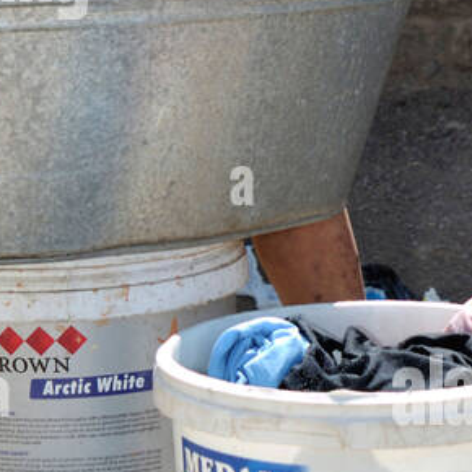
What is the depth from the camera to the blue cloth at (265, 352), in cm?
226.8
